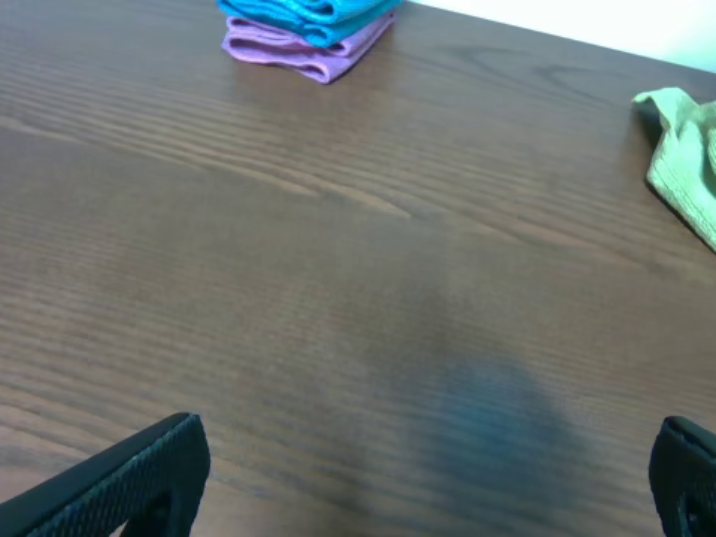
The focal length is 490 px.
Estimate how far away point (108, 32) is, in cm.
41.3
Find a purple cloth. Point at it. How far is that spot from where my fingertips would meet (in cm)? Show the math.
Where the fingertips would meet: at (421, 440), depth ≈ 9.5 cm
Purple cloth: at (258, 44), depth ≈ 40.7 cm
Ahead = object depth - fingertip depth = 40.7 - 9.5 = 31.2 cm
Right of the fingertips ≈ -14.0 cm
Down from the fingertips ≈ -22.4 cm
Total distance = √(ahead² + right² + down²) = √(31.2² + (-14.0)² + (-22.4)²) = 40.9 cm
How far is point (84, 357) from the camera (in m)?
0.224
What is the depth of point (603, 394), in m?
0.255
